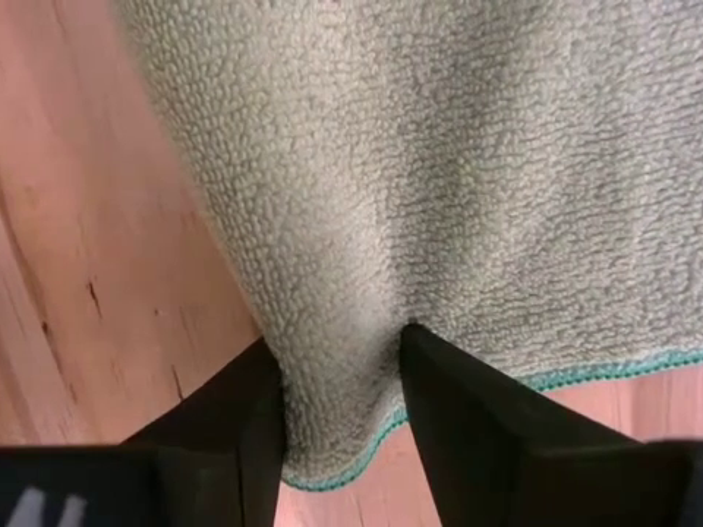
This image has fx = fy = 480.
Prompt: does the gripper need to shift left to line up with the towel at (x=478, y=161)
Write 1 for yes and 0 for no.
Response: 0

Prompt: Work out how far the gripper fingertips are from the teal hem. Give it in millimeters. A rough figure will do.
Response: ~82 mm.

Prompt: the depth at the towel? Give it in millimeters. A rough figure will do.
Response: ~95 mm.

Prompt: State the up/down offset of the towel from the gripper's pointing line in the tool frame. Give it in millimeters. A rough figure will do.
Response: 42 mm up.

